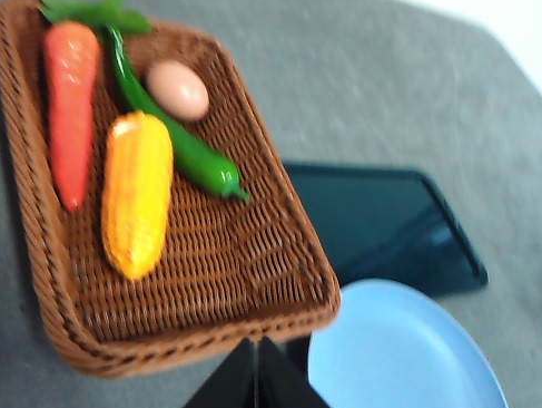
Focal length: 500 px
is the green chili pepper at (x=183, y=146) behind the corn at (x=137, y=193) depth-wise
Yes.
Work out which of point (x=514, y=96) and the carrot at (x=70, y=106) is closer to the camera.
The carrot at (x=70, y=106).
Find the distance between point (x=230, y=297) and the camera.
37.4 cm.
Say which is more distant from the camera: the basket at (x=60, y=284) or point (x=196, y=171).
Point (x=196, y=171).
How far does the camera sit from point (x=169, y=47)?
45.4 cm.
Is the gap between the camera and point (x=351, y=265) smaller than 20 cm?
No.
